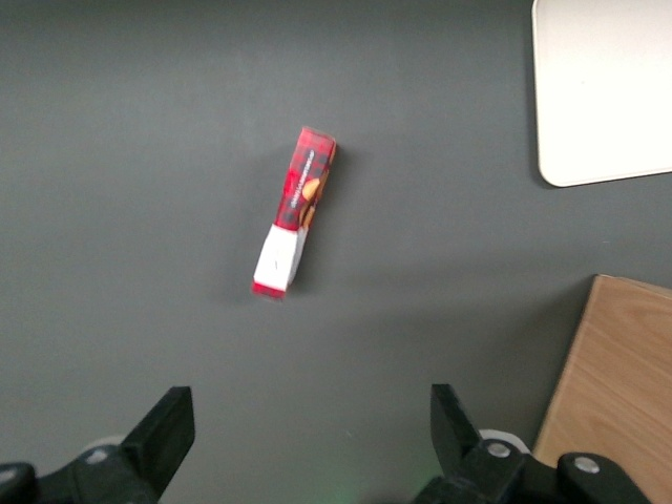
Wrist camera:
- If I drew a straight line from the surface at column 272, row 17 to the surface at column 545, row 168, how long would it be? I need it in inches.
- about 16.9 in
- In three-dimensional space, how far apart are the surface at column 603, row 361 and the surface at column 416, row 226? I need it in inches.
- about 12.5 in
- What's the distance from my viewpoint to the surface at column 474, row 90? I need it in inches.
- about 21.9 in
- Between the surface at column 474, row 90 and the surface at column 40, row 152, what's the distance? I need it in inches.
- about 24.1 in
